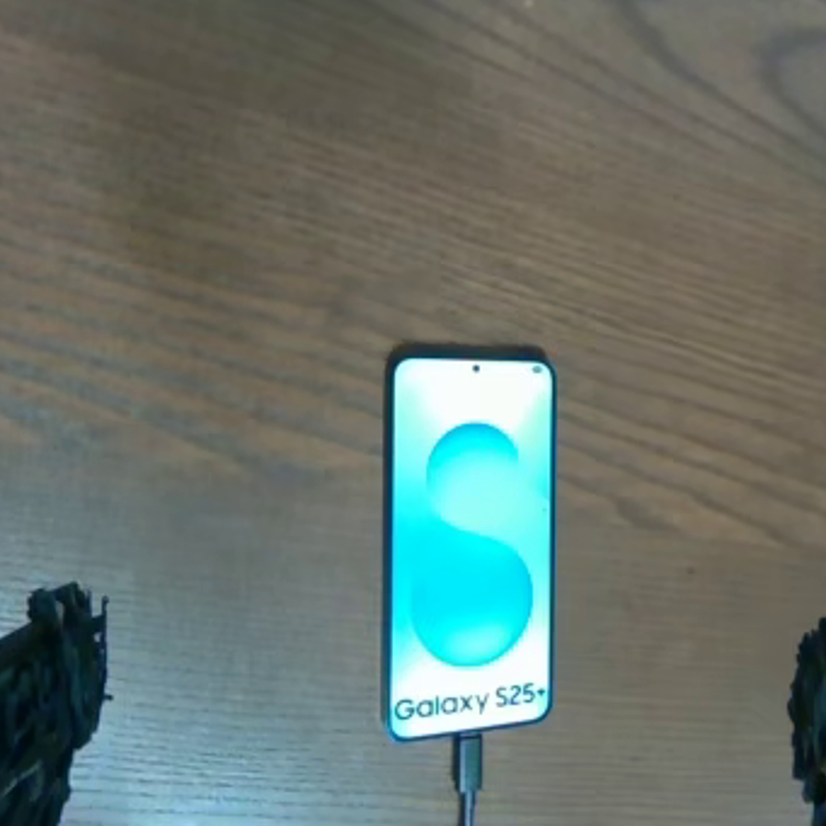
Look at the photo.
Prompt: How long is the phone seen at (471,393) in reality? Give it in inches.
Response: around 6.3 in

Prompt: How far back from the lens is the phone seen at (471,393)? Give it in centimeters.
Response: around 33.2 cm

